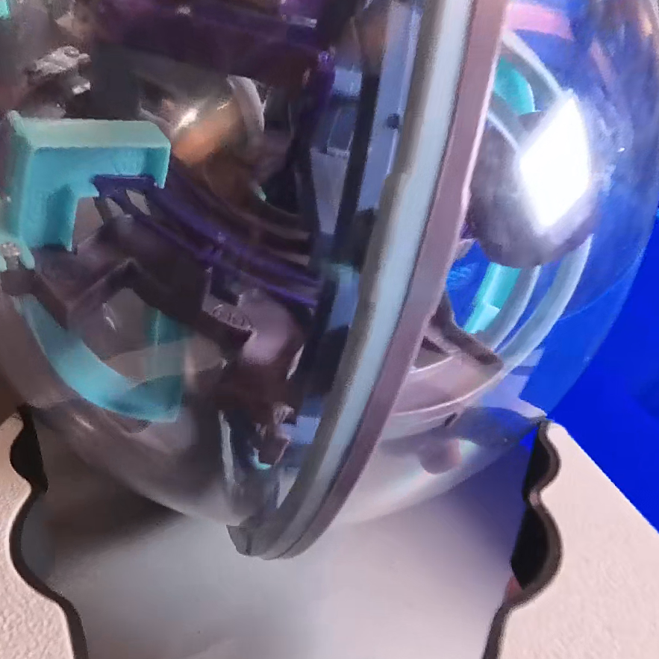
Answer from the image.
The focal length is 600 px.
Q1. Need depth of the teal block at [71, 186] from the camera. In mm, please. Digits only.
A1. 93

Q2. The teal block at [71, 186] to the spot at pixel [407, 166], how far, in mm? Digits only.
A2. 50

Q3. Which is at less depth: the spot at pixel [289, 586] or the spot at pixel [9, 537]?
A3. spot at pixel [9, 537]

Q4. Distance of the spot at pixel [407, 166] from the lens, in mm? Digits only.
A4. 77

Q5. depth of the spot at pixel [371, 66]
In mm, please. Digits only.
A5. 83

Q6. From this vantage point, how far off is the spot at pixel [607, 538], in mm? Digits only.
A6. 90

